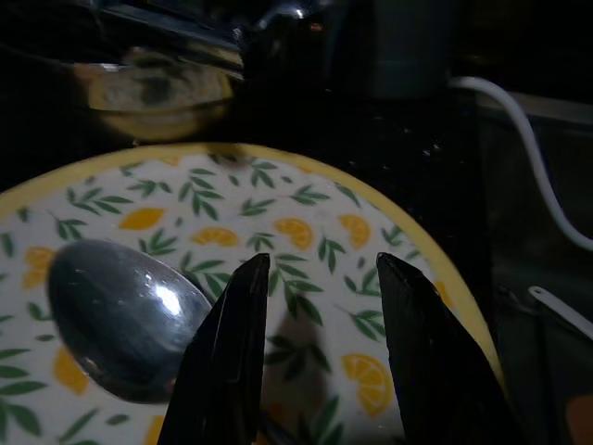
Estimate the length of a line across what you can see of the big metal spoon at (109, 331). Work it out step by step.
Actual size: about 4.5 cm
Endpoints: (89, 376), (145, 254)
Apparent size = sqrt((145 - 89)^2 + (376 - 254)^2) = 134 px
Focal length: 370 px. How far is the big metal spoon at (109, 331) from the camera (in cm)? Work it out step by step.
Depth = focal length * actual size / apparent size = 370 * 4.5 / 134 = 12.4 cm
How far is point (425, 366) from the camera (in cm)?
7.5
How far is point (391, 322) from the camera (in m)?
0.10
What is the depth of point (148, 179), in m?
0.18
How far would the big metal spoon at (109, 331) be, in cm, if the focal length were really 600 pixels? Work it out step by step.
Depth = focal length * actual size / apparent size = 600 * 4.5 / 134 = 20.1 cm
